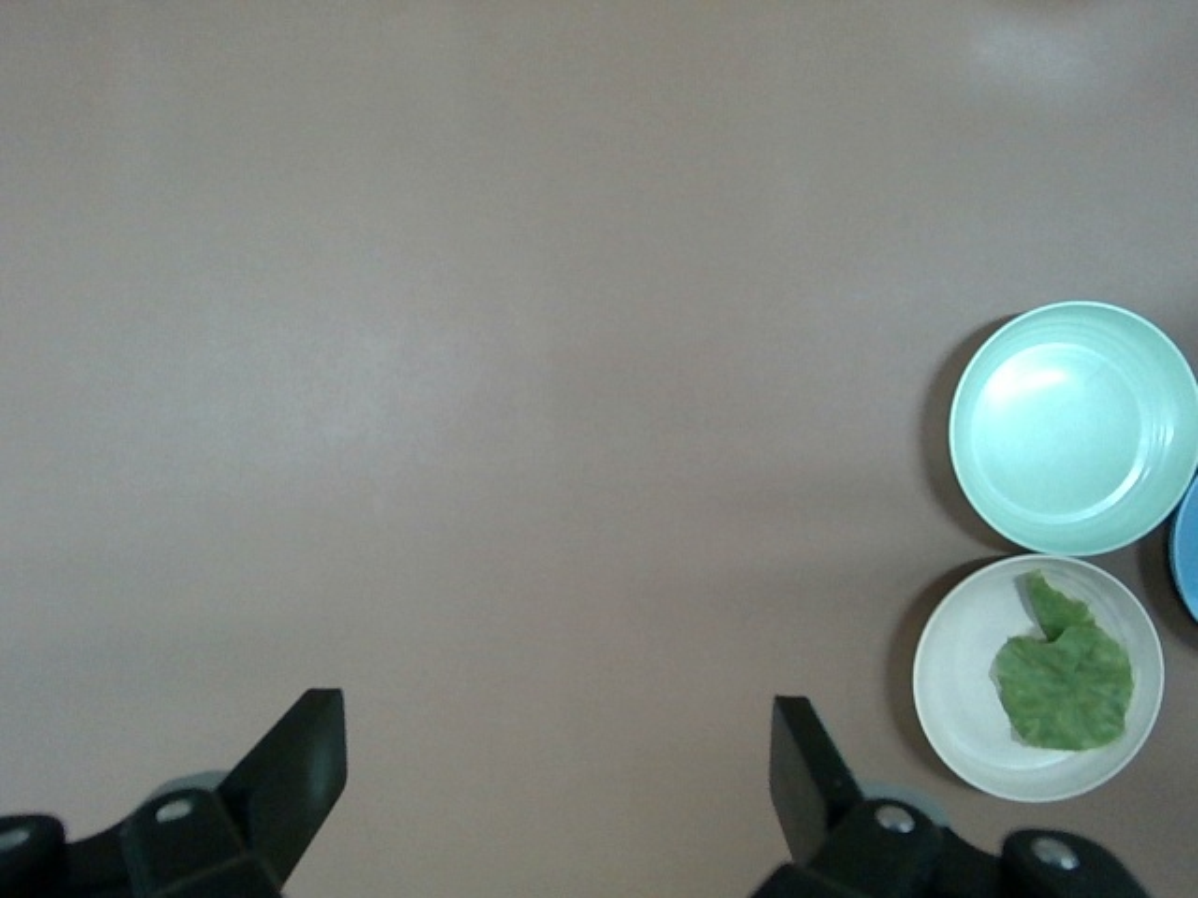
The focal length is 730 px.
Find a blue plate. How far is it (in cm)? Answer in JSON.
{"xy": [1075, 403], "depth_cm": 57.4}
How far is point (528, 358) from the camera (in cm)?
57.8
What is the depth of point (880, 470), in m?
0.584
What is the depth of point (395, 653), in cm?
58.8
